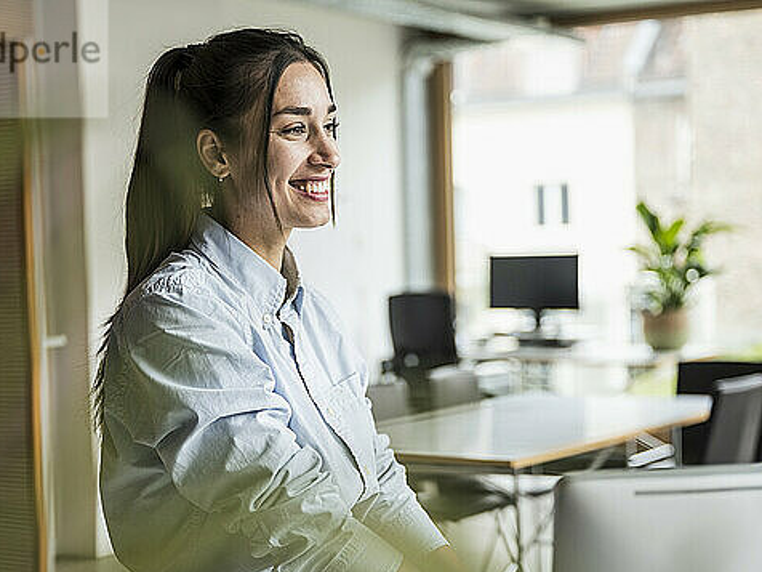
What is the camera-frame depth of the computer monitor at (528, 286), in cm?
616.8
